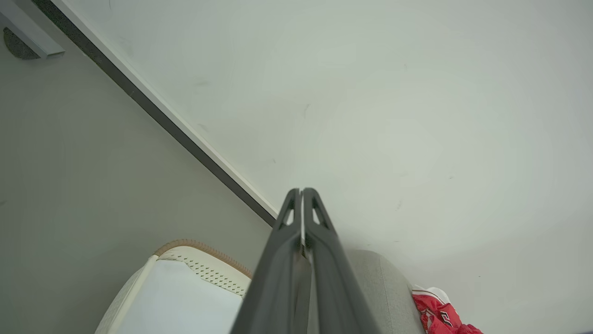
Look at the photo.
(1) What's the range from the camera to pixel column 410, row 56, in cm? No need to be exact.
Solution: Its depth is about 49 cm.
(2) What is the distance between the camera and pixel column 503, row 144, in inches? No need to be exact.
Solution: About 22 in.
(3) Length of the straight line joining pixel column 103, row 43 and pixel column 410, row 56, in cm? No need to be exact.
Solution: Approximately 72 cm.
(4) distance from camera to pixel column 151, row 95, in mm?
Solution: Roughly 591 mm.
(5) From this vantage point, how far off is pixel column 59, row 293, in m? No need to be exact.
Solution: That's 0.34 m.
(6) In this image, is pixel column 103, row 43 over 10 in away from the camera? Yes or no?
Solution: yes
